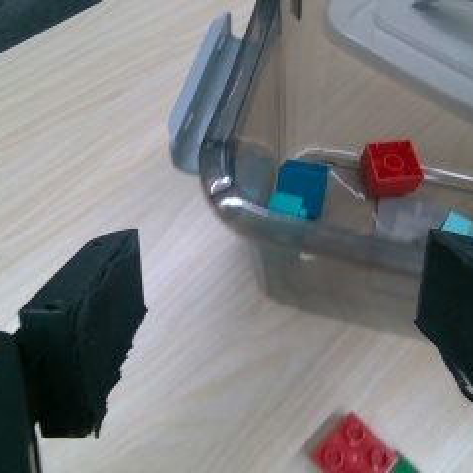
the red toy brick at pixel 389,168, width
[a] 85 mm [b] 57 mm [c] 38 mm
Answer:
[c]
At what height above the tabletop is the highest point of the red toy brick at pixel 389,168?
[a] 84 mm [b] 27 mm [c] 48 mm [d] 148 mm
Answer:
[b]
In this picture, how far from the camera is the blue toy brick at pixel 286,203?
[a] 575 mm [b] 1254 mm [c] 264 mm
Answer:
[c]
